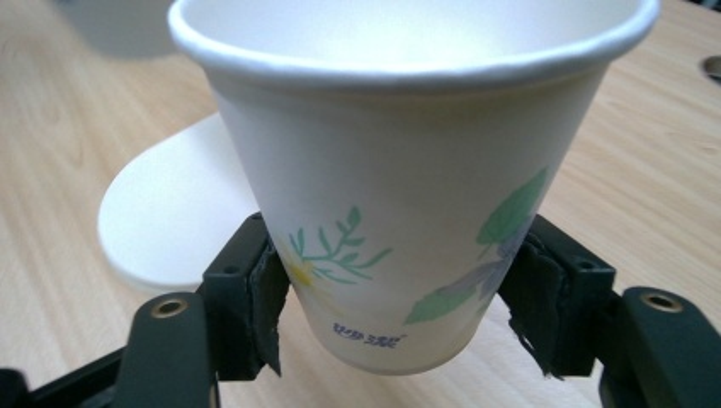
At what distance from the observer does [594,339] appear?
0.071 metres

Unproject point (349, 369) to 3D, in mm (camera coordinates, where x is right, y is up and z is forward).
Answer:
(-4, -68, 152)

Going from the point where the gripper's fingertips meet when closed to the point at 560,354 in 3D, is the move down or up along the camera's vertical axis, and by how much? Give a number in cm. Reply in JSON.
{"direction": "down", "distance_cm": 2.3}

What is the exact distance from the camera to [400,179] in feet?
0.148

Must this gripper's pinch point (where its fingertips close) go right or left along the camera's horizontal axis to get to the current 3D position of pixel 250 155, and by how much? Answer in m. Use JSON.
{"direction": "left", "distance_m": 0.024}

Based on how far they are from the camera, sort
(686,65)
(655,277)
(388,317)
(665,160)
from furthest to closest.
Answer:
1. (686,65)
2. (665,160)
3. (655,277)
4. (388,317)

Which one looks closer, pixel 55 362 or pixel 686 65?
pixel 55 362

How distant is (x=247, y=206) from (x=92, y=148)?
118mm

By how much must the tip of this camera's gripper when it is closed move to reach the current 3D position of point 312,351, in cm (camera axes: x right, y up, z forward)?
(-2.9, -5.6, 4.4)

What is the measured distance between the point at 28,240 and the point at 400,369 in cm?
20.5

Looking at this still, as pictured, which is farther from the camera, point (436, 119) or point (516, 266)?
point (516, 266)

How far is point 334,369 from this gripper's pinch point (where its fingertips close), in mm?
76

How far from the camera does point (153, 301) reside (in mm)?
67

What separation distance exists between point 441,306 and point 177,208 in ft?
0.526

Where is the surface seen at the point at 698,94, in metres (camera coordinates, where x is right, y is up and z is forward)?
(0.236, 0.076, 0.257)

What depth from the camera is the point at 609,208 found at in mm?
200

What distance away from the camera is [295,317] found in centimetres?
16.4

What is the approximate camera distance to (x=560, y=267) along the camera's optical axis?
73mm

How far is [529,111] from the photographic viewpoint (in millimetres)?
40

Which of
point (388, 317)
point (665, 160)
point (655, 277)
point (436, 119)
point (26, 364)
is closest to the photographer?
point (436, 119)

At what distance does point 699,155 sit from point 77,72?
420mm

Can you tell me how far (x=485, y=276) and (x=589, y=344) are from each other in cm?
2.7

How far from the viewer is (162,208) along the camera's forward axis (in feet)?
0.612

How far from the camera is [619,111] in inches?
9.69

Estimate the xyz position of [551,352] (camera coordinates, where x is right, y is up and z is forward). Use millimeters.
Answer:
(38, -30, 73)

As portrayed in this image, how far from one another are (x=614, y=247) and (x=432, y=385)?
0.118 meters

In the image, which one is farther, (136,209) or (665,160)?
(665,160)
